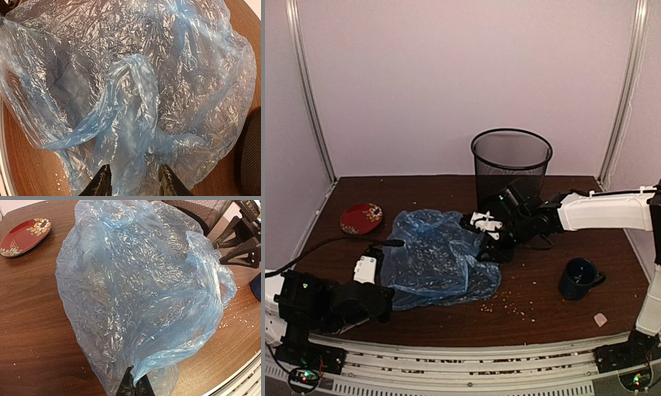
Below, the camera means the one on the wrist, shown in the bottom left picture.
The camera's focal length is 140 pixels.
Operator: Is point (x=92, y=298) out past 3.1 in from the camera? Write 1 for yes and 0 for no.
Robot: 1
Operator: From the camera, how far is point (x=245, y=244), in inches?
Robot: About 6.2 in from the camera.
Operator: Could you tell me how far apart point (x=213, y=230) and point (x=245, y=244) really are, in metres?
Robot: Close to 0.371 m.
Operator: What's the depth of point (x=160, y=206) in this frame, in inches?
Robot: Point (x=160, y=206) sits about 9.6 in away.
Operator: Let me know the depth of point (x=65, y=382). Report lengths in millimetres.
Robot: Approximately 158 mm.
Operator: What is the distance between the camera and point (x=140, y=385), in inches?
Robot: It's roughly 2.7 in from the lens.
